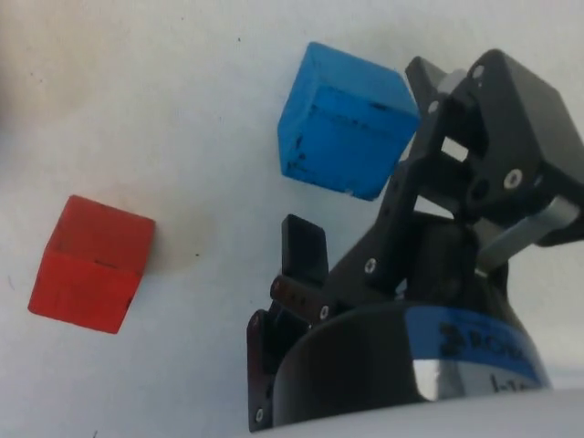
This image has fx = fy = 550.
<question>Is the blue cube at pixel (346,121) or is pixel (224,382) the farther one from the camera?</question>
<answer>Pixel (224,382).</answer>
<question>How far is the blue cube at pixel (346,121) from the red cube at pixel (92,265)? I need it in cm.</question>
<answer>14.7cm.</answer>
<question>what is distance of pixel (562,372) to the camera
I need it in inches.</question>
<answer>17.4in.</answer>
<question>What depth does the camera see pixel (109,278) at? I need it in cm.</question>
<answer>28.9cm.</answer>
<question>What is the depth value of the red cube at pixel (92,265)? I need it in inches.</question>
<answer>11.1in.</answer>
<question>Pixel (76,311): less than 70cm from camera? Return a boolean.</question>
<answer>True</answer>
